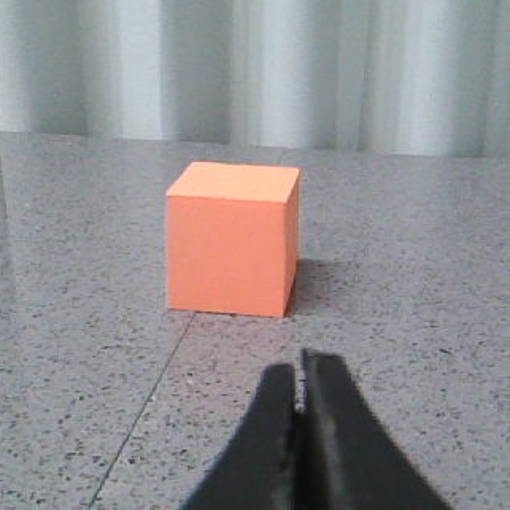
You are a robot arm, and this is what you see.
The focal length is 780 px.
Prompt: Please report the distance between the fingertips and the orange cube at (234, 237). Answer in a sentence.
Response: From the end effector fingertips to the orange cube at (234, 237) it is 10.7 in.

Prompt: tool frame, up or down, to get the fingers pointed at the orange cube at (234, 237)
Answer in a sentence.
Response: In the gripper's frame, pointing straight at the orange cube at (234, 237) requires the gripper to move down.

